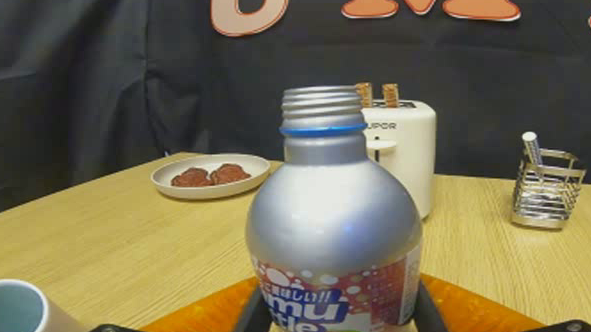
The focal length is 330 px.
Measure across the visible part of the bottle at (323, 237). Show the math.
True size ≈ 6.0 cm
Opposite edges: (247, 237), (420, 237)
Size in pixels = 420 - 247 = 173 px
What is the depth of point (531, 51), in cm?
56.7
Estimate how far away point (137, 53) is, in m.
0.763
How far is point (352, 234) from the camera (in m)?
0.097
